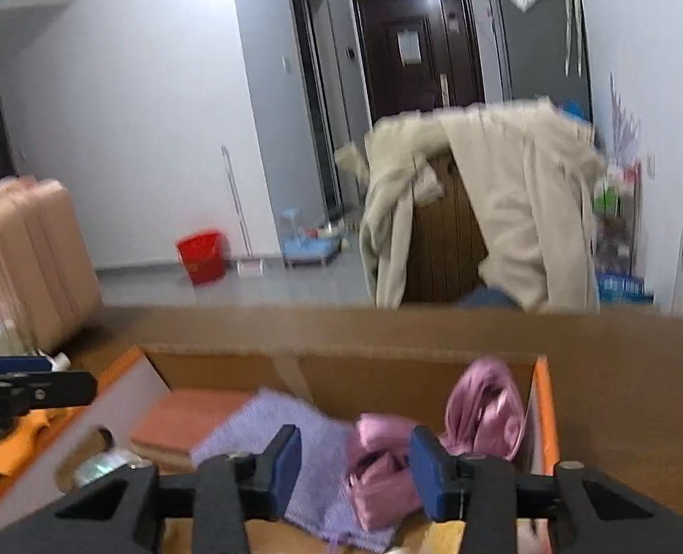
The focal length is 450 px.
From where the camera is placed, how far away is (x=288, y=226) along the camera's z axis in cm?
302.2

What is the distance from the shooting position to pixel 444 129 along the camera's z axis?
3.037 ft

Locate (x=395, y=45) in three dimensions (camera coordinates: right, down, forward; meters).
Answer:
(0.517, -2.376, 4.134)

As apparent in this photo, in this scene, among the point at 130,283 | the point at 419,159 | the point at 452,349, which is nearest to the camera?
the point at 452,349

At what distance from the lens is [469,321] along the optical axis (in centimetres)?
45.8

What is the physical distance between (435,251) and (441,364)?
2.393 feet

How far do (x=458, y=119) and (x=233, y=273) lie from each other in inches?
91.85

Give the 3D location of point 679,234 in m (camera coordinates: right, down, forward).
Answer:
(1.013, -0.161, 1.076)

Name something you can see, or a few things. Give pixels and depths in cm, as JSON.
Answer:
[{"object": "orange cardboard box", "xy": [542, 407], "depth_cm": 21.8}, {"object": "lilac cloth", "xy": [313, 456], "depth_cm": 26.7}, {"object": "pink suitcase", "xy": [17, 268], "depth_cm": 48.4}]

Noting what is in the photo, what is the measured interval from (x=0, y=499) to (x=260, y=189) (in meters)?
2.693

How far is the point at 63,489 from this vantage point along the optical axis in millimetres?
255

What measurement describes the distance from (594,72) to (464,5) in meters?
2.254

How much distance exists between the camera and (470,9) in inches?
146.74

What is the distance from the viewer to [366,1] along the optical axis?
13.164 feet

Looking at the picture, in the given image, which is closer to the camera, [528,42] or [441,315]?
[441,315]

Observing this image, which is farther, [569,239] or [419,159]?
[419,159]

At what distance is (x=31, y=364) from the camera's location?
24.9 centimetres

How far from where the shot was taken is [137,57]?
2634mm
